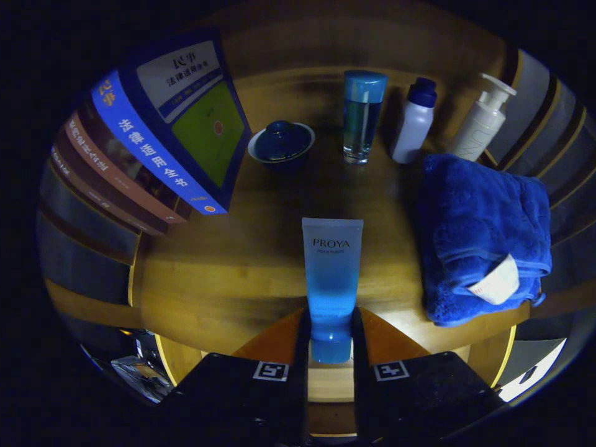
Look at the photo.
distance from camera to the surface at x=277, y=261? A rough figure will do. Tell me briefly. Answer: That's 20 cm.
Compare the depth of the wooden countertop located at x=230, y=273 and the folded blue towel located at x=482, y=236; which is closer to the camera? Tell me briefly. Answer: I'd say the folded blue towel.
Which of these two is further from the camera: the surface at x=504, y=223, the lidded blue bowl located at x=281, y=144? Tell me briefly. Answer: The lidded blue bowl located at x=281, y=144, I'd say.
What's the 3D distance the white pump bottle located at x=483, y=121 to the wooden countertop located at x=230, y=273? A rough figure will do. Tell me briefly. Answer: I get 34 cm.
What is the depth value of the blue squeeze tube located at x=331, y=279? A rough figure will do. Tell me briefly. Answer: Depth: 11 cm.
